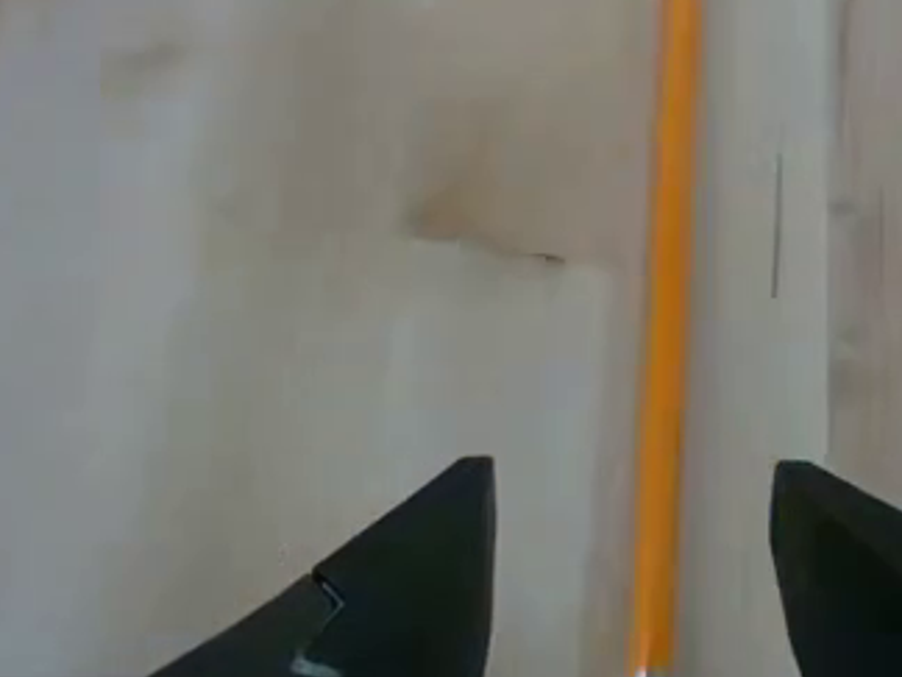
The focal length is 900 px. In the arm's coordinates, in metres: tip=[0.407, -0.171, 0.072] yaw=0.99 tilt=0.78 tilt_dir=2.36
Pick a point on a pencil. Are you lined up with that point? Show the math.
Pencil: pixel (669, 307)
Where the gripper would land if lowered vertically: (539, 582)
Offset right in the image ≈ 0.027 m
Offset up in the image ≈ 0.056 m
Image right, in the arm's axes = (cos(yaw), sin(yaw)) = (cos(0.99), sin(0.99)) = (0.549, 0.836)
Image up, in the arm's axes = (-sin(yaw), cos(yaw)) = (-0.836, 0.549)
Move = offset right * image right + offset up * image up = 0.027 * (0.549, 0.836) + 0.056 * (-0.836, 0.549) = (-0.032, 0.053) m
Target = tip + move = (0.407, -0.171) + (-0.032, 0.053) = (0.375, -0.118) m
Length of the move = sqrt((-0.032)^2 + 0.053^2) = 0.062 m
Lined up (within 0.02 m)? 0.062 >= 0.02, so no
